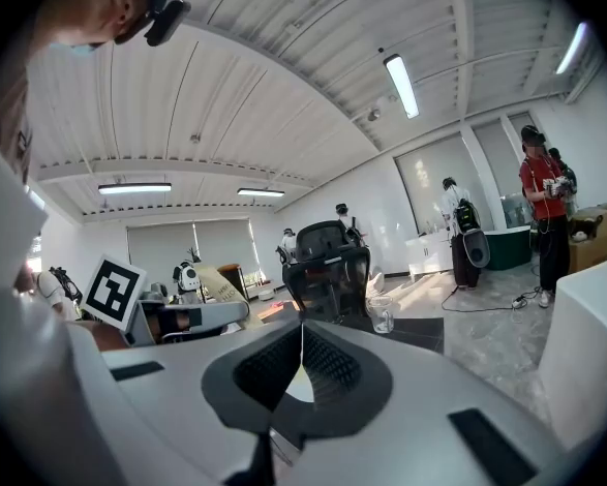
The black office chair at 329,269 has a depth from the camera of 0.8 m.
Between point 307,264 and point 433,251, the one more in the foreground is point 307,264.
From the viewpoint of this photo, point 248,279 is 4.2 m away.
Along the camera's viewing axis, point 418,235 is 2.8 m out.
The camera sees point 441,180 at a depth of 2.4 m.
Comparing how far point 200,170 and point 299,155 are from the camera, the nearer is point 200,170.
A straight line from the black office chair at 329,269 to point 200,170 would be 2.7 m long.
